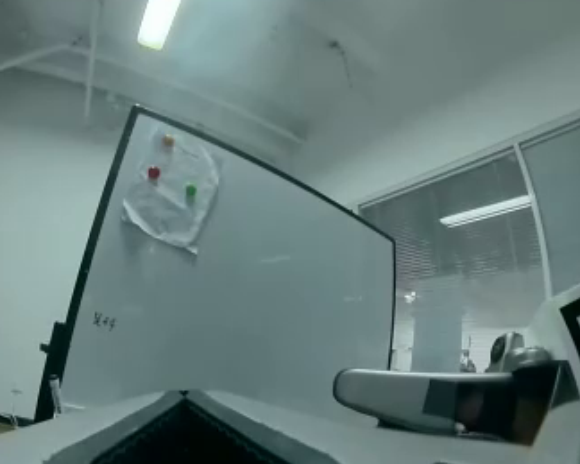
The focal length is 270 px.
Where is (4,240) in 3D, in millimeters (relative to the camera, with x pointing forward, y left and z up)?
(1378, 2265, -13)

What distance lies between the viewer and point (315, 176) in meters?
2.980

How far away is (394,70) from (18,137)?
3607mm

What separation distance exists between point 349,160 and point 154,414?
2.830 meters

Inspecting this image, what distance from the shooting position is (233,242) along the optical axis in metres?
0.693

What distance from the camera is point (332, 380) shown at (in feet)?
2.787

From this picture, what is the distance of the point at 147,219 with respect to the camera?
545mm

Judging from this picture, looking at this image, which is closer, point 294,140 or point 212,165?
point 212,165

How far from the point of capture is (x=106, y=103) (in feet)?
7.616

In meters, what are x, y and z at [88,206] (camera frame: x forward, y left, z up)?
(1.975, 1.775, 0.275)

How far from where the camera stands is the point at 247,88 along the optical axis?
8.935 ft

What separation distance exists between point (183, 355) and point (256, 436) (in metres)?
0.563

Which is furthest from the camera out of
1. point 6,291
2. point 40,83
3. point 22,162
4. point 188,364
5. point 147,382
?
point 40,83

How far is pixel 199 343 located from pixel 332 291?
500 millimetres

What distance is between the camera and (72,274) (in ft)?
5.720

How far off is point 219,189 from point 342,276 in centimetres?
53.6

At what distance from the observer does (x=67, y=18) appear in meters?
1.584

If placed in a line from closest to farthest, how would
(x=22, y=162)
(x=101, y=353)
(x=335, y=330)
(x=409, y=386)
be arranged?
1. (x=409, y=386)
2. (x=101, y=353)
3. (x=335, y=330)
4. (x=22, y=162)

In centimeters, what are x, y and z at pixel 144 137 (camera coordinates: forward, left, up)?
(58.7, 34.2, 24.8)

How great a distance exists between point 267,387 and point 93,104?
3.067 meters

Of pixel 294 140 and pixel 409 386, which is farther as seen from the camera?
pixel 294 140

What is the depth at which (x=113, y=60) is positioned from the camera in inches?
78.31

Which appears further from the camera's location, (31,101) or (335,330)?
(31,101)
